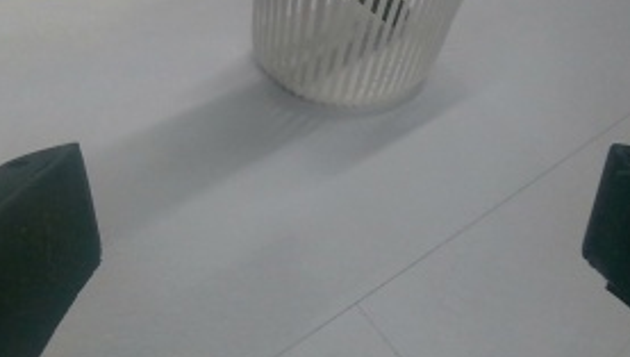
Compared with the spot at (5, 205), is the spot at (428, 89) closer to the camera?
1) No
2) Yes
Answer: 1
Seen from the camera, which is farther off, the spot at (51, 48) or the spot at (5, 194)?
1) the spot at (5, 194)
2) the spot at (51, 48)
Answer: 2
what depth is the spot at (37, 319) at
1) 6.9 cm
2) 3.9 cm
3) 12.4 cm
4) 22.0 cm
Answer: 1
